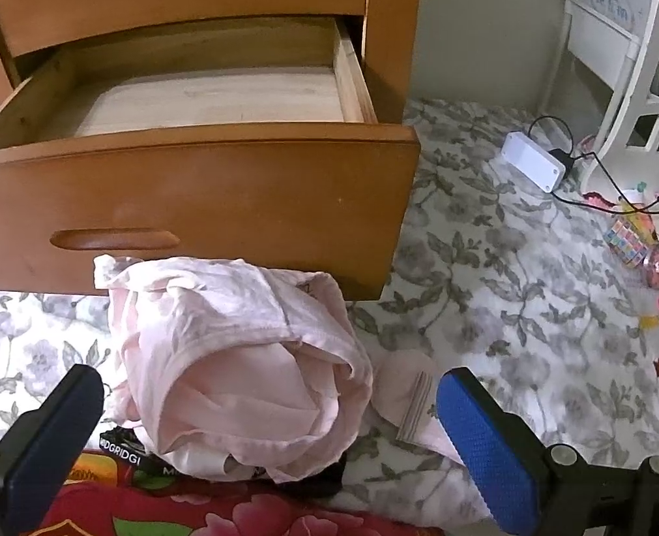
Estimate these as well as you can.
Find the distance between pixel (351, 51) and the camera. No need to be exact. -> around 34 centimeters
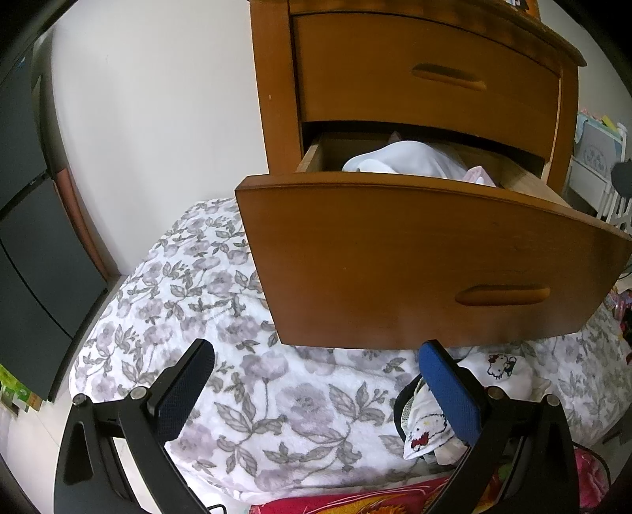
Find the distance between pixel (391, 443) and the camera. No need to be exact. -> around 23 centimeters
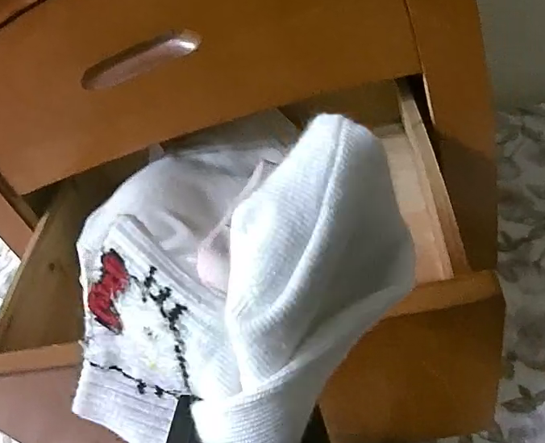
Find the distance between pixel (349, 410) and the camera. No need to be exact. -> around 27 centimeters
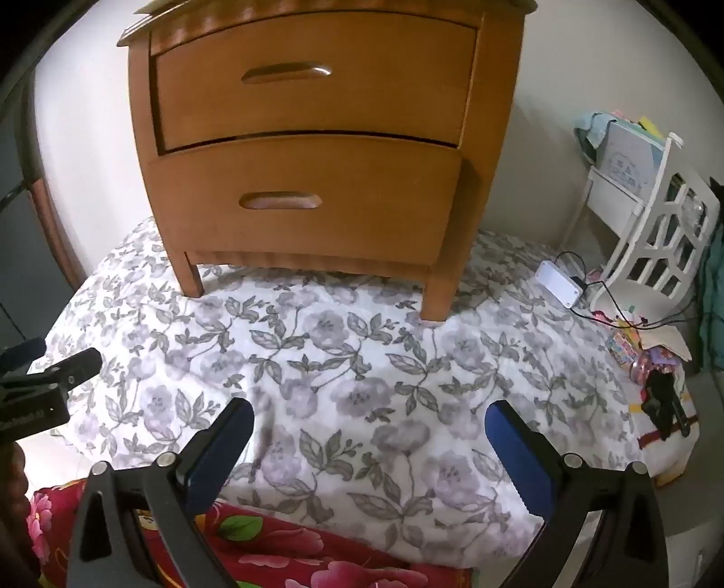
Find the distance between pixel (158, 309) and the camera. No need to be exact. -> around 41 centimeters
